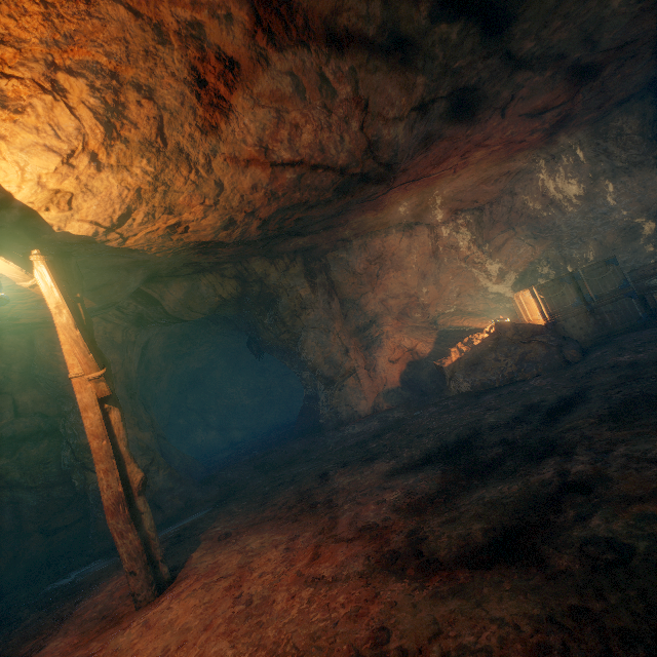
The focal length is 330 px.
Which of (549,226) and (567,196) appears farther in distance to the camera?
(549,226)

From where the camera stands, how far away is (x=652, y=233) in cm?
963

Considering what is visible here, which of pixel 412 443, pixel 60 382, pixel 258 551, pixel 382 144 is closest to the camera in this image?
pixel 258 551

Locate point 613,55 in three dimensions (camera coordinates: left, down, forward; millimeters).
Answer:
(-4841, -4631, 5582)

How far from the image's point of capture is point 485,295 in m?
11.9

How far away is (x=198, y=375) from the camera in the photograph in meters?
15.6

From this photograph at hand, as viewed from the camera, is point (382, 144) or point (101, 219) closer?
point (101, 219)

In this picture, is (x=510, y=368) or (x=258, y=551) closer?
(x=258, y=551)

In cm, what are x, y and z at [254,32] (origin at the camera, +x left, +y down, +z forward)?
(80, -320, 355)

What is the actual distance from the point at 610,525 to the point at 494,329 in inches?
277

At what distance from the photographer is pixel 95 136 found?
11.5 feet

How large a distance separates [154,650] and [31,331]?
7140 millimetres

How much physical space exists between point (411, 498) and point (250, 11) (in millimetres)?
5643

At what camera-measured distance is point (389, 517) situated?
148 inches

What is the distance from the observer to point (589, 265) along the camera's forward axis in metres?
8.20

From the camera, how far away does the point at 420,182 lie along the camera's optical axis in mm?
7422

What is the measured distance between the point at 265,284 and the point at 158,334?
13.6 ft

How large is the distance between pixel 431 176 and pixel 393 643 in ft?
25.3

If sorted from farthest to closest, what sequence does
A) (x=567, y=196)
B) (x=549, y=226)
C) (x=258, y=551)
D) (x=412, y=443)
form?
(x=549, y=226) → (x=567, y=196) → (x=412, y=443) → (x=258, y=551)

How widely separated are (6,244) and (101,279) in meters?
2.15

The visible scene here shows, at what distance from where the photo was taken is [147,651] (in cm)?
295

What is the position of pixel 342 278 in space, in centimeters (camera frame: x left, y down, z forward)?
(-45, -161, 1062)

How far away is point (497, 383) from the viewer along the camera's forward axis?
7699 mm
